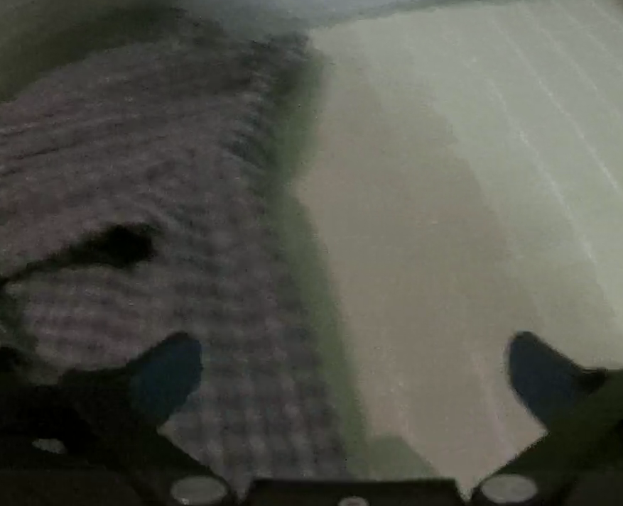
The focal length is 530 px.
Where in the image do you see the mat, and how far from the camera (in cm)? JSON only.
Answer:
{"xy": [596, 213], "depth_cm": 25.5}

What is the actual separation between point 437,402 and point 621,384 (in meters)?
0.140

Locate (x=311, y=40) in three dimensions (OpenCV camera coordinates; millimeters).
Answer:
(-2, -178, 419)

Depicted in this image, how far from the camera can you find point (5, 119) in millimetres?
378

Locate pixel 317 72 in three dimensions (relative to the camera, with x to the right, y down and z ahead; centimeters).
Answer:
(0.3, -13.6, 38.4)

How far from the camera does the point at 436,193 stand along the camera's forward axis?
28.6 centimetres

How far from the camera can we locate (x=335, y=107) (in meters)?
0.351

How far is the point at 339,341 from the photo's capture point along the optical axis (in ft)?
0.788

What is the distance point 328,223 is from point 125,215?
0.108 m

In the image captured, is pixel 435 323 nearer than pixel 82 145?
Yes

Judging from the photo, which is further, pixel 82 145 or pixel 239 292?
pixel 82 145

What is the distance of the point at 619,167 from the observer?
0.892 feet

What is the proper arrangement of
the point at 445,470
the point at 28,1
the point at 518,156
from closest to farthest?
the point at 445,470, the point at 518,156, the point at 28,1

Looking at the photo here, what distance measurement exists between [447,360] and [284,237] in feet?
0.362

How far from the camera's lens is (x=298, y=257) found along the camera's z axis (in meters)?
0.275

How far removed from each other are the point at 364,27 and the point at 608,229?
0.272m

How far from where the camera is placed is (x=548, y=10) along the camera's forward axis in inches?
15.47

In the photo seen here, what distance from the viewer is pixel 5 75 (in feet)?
1.375
